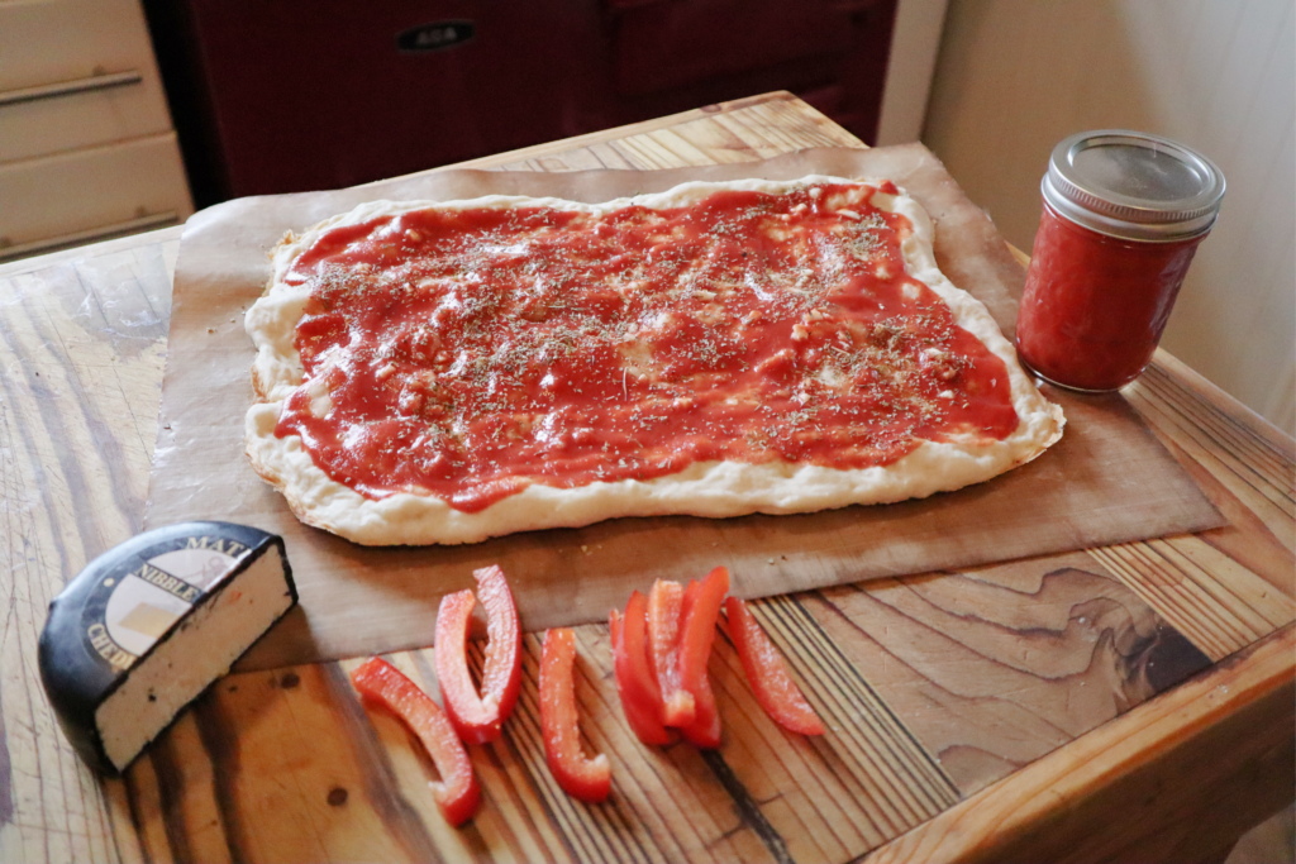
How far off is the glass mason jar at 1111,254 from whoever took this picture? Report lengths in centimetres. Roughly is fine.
54 cm from the camera.
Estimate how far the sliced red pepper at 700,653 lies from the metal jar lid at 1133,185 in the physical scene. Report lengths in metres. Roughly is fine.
That's roughly 0.25 m.
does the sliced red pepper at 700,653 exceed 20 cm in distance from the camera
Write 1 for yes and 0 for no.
1
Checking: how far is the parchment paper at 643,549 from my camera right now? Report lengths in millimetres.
It's 523 mm away.
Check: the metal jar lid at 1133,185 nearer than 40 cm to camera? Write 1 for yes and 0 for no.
0
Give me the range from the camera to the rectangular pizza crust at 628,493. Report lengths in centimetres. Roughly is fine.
The camera is 53 cm from the rectangular pizza crust at 628,493.
